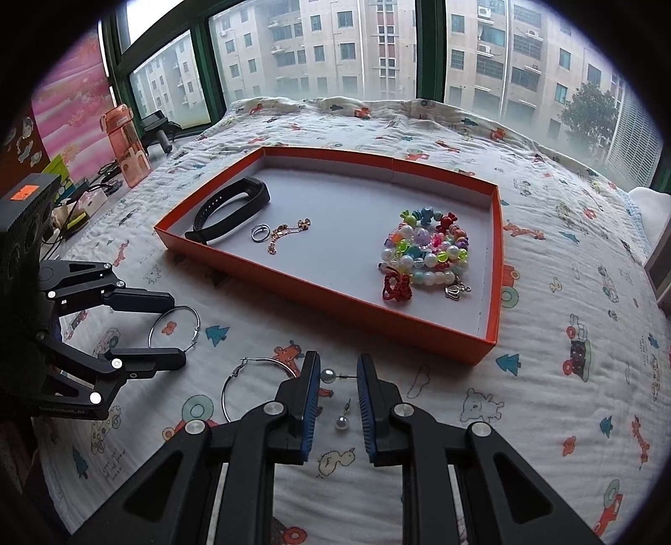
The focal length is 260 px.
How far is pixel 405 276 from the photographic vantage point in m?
0.161

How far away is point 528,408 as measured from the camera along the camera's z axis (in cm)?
10.9

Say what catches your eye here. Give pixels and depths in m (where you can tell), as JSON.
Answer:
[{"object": "orange tray", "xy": [336, 302], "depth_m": 0.146}, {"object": "orange bottle", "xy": [126, 146]}, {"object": "pearl stud earring", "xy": [328, 375], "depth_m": 0.133}]

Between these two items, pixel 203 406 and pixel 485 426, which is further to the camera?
pixel 203 406

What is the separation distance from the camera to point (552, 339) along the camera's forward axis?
13.4 centimetres

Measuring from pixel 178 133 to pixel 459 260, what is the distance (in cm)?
100.8

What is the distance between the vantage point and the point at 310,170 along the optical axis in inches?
11.66

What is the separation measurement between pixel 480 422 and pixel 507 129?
20.88 inches

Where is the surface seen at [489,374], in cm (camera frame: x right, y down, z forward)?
(9.0, 5.0, 12.8)

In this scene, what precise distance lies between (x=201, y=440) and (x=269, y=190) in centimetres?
26.9

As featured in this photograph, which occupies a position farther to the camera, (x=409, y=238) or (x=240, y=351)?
(x=409, y=238)

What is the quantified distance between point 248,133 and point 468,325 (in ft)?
1.732

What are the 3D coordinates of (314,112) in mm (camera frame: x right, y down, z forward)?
(-50, -392, 470)

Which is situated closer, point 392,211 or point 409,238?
point 409,238

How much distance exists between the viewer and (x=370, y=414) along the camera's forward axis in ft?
0.258

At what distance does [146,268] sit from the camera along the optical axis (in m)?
0.215

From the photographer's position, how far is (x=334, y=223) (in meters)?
0.222

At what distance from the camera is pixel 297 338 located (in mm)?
156
